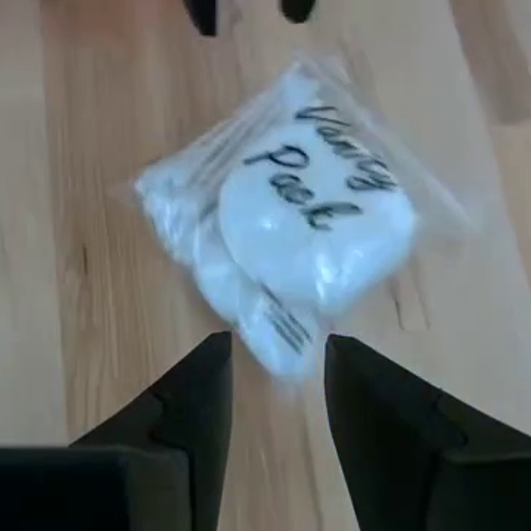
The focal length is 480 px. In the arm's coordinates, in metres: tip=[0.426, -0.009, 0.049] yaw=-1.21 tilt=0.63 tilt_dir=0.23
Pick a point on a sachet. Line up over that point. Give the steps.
Sachet: at (292, 221)
Where the gripper would land: (253, 363)
Gap right in the image ≈ 0.011 m
Gap up in the image ≈ 0.043 m
Image right, in the arm's axes = (cos(yaw), sin(yaw)) = (cos(-1.21), sin(-1.21)) = (0.353, -0.936)
Image up, in the arm's axes = (-sin(yaw), cos(yaw)) = (0.936, 0.353)
Move = gap right × image right + gap up × image up = 0.011 × (0.353, -0.936) + 0.043 × (0.936, 0.353) = (0.044, 0.005) m
New position = tip + move = (0.426, -0.009) + (0.044, 0.005) = (0.470, -0.004) m
Length of the move = √(0.044² + 0.005²) = 0.044 m
Already lined up (within 0.02 m)? 0.044 ≥ 0.02, so no
